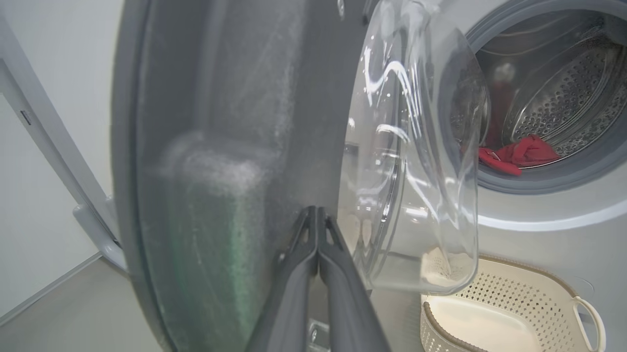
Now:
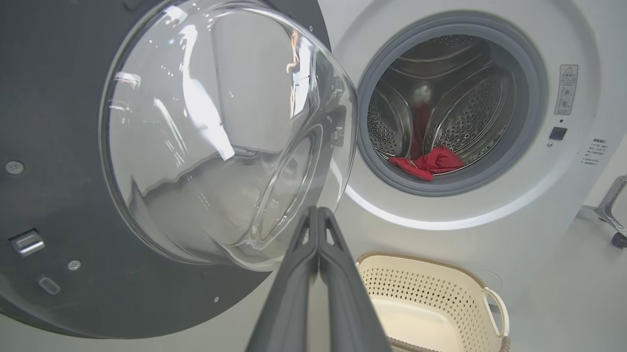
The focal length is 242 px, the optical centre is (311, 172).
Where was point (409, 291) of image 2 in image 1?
[482, 292]
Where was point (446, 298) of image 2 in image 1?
[525, 303]
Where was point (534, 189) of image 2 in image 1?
out of view
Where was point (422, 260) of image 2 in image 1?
[501, 261]
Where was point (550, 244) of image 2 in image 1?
out of view
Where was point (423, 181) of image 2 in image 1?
[508, 176]
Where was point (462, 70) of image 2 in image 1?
[557, 43]
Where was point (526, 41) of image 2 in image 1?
out of view
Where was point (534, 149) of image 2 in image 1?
out of view
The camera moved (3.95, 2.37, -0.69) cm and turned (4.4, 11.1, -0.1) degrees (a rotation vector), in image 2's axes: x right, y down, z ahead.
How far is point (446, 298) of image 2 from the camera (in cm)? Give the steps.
In image 1: (525, 303)
Lens distortion: too large to triangulate
Depth ≈ 52.3 cm
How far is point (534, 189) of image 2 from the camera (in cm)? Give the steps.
In image 1: out of view, so can't triangulate
Depth ≈ 41.4 cm
